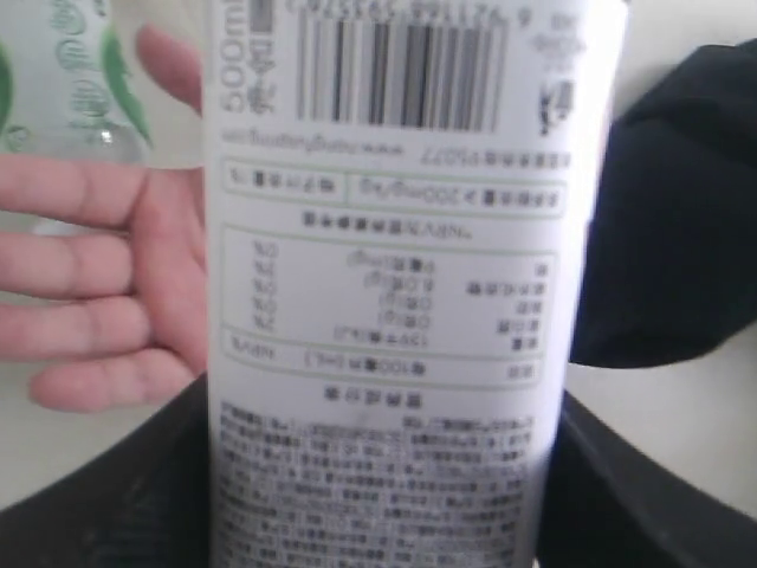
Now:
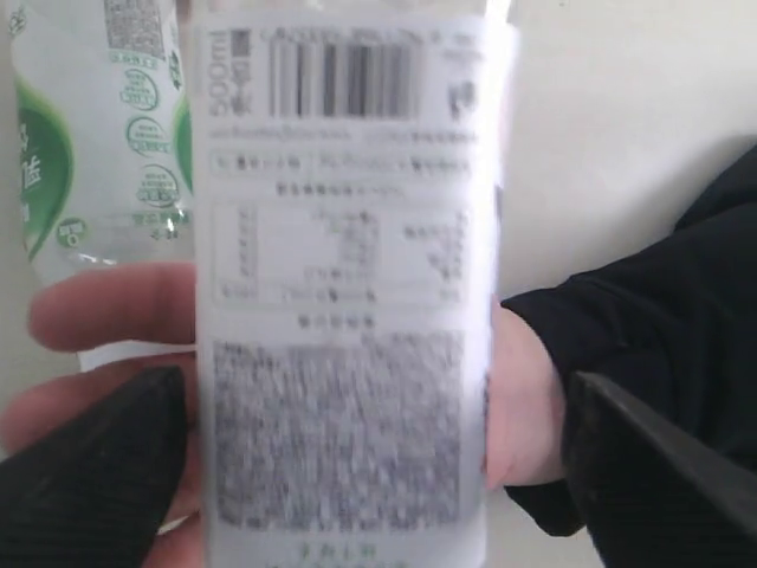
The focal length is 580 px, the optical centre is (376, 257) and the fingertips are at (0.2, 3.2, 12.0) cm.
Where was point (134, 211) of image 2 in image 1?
[69, 119]
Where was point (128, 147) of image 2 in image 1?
[59, 65]
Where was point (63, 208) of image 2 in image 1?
[9, 117]
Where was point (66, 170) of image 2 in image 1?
[8, 88]
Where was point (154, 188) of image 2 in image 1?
[85, 100]
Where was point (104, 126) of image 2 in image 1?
[37, 49]
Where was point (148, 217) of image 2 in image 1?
[82, 124]
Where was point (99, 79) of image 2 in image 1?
[32, 11]
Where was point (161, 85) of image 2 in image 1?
[86, 13]
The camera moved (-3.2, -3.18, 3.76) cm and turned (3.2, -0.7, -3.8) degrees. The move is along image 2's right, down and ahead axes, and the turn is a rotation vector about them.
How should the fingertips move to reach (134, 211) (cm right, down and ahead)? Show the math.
Same point in image 1: (69, 119)
Lens distortion: small
With the camera's turn undone = (69, 119) rotated by (-3.2, 0.7, 3.8) degrees = (90, 134)
Disparity in y = 134 - 211 = -77 px
Pixels from centre = 134 - 257 = -123 px
Depth = (focal length × move down - pixels from centre × move ahead) / disparity = (580 × (-3.18) - (-123) × 3.76) / (-77) = (-1844.4 - (-462.48)) / (-77) = -1381.92 / (-77) = 17.9 cm
Right of the camera = (x - centre x) × depth / focal length = (134 - 376) × 17.9 / 580 = -7.5 cm
Down from the camera = (y - centre y) × depth / focal length = (211 - 257) × 17.9 / 580 = -1.4 cm
Offset = (right, down, depth) - fingertips = (-7.5, -1.4, 17.9) - (0.2, 3.2, 12.0) = (-7.7, -4.6, 5.9) cm
If I closed now, would that point be between the fingertips? no
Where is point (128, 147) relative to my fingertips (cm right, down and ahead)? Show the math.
Same point in image 1: (59, 65)
Lens distortion: small
With the camera's turn undone = (59, 65) rotated by (-3.2, 0.7, 3.8) degrees = (86, 82)
Disparity in y = 82 - 147 = -65 px
Pixels from centre = 82 - 257 = -175 px
Depth = (focal length × move down - pixels from centre × move ahead) / disparity = (580 × (-3.18) - (-175) × 3.76) / (-65) = (-1844.4 - (-658)) / (-65) = -1186.4 / (-65) = 18.3 cm
Right of the camera = (x - centre x) × depth / focal length = (128 - 376) × 18.3 / 580 = -7.8 cm
Down from the camera = (y - centre y) × depth / focal length = (147 - 257) × 18.3 / 580 = -3.5 cm
Offset = (right, down, depth) - fingertips = (-7.8, -3.5, 18.3) - (0.2, 3.2, 12.0) = (-8.0, -6.7, 6.3) cm
If I closed now, would that point be between the fingertips? no
